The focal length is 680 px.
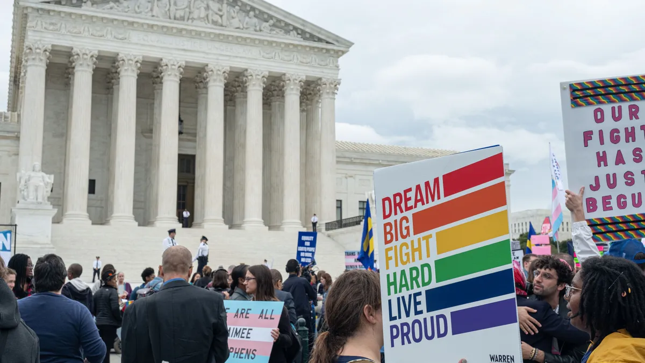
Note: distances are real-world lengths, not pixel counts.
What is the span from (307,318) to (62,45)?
107 ft

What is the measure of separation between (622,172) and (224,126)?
4335cm

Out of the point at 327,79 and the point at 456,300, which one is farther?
the point at 327,79

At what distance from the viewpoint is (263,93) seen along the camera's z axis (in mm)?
47844

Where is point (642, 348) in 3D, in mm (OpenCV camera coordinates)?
(1523, 797, 3240)

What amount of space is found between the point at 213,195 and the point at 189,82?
1026 cm

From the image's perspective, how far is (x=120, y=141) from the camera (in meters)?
39.7

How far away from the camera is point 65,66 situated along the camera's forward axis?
43.2 metres

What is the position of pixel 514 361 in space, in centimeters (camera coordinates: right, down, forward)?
(90, 84, 320)

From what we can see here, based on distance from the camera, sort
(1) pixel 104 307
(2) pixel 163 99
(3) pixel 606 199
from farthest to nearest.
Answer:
(2) pixel 163 99
(1) pixel 104 307
(3) pixel 606 199

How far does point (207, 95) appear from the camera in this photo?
44.3 m

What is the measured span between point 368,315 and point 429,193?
2.34ft

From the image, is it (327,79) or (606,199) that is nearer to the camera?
(606,199)

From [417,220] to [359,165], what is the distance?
168 ft

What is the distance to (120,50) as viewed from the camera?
131ft

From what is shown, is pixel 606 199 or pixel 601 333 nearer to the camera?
pixel 601 333

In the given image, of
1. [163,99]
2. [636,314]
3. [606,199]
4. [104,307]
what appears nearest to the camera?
[636,314]

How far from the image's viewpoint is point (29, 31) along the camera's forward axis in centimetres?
3762

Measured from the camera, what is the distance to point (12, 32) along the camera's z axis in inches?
1758

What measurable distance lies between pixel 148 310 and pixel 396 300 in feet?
8.67

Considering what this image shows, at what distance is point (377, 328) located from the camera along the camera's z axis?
3.57 m

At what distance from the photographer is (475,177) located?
3410mm

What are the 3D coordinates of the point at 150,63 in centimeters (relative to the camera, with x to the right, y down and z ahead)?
(-1073, -735, 4247)
